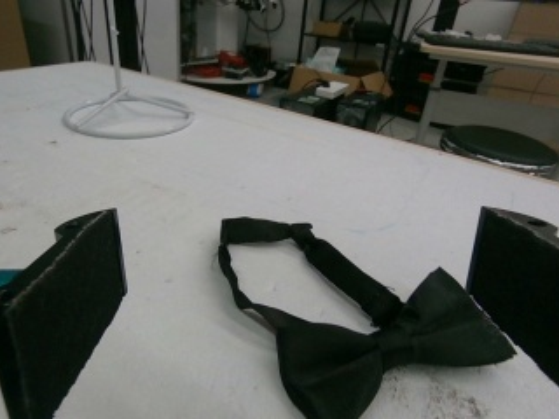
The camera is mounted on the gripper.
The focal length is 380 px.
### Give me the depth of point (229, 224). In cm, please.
23.0 cm.

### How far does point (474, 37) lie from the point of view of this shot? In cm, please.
147.3 cm.

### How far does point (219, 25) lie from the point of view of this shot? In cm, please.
298.2 cm.

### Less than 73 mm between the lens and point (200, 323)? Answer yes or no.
No.

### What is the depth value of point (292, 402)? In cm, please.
14.9 cm.

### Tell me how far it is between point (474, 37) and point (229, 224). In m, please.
1.600 m.

